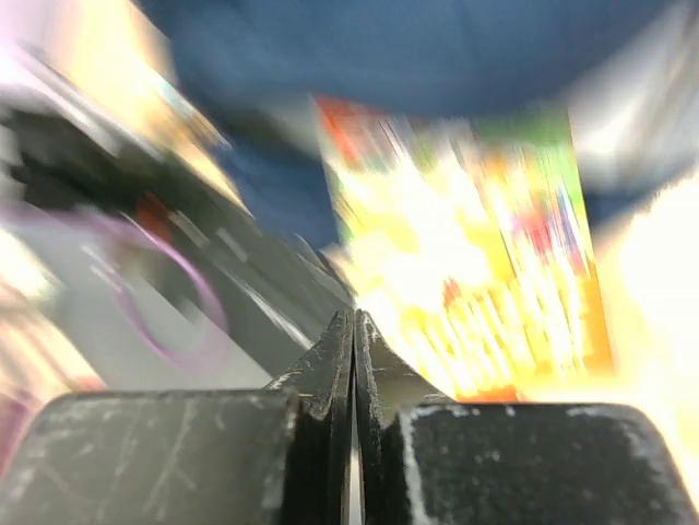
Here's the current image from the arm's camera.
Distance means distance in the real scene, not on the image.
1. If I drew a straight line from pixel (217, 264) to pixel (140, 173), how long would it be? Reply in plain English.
Measured in 3D, the distance from pixel (217, 264) to pixel (140, 173) is 130 millimeters.
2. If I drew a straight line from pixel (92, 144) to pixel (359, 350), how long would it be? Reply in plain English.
Measured in 3D, the distance from pixel (92, 144) to pixel (359, 350) is 388 millimeters.
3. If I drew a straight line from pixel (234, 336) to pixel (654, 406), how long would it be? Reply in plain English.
Measured in 3D, the distance from pixel (234, 336) to pixel (654, 406) is 310 millimeters.
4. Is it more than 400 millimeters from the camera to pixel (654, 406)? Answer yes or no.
No
